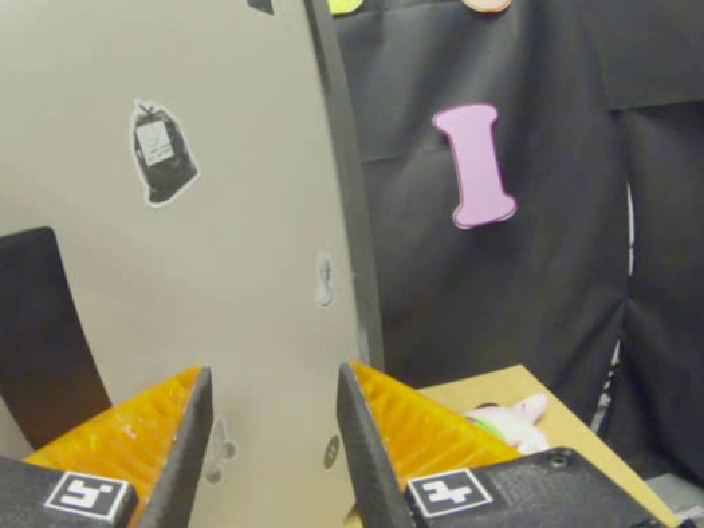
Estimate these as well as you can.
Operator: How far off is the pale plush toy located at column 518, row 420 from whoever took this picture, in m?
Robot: 0.61 m
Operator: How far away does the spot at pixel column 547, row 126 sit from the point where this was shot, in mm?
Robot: 877 mm
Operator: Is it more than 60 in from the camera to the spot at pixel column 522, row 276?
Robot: no
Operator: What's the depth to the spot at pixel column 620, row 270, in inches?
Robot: 39 in
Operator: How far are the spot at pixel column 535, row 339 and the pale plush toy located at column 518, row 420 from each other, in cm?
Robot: 48 cm
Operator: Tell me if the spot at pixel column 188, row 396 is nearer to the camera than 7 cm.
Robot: no
